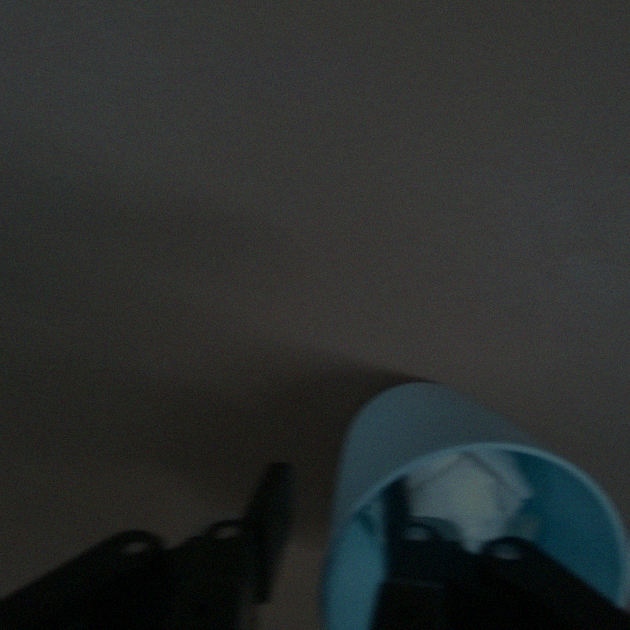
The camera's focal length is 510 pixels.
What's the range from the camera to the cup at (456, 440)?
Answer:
13.0 cm
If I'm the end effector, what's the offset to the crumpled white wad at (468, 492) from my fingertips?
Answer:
4.3 cm right / 0.7 cm up / 0.0 cm forward
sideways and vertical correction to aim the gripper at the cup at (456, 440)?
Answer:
3.3 cm right / 3.5 cm up
